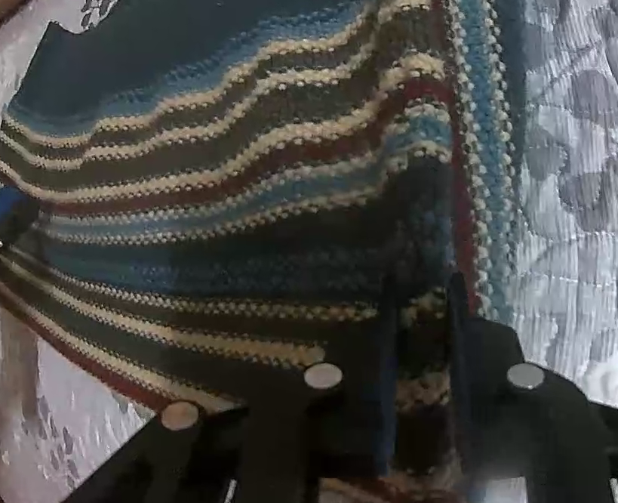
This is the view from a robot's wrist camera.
how far away is the surface at (x=517, y=128) from the camera in this shot
About 5.4 inches.

Checking: how far is the surface at (x=482, y=7) from my camera right now?
About 5.3 inches.

Give me the depth of the surface at (x=485, y=13).
About 5.3 inches.

Tell me the distance from the camera to the surface at (x=132, y=298).
About 9.3 inches.

Based on this photo, what's the distance between the surface at (x=482, y=7) and the surface at (x=517, y=128)?
About 1.8 inches.

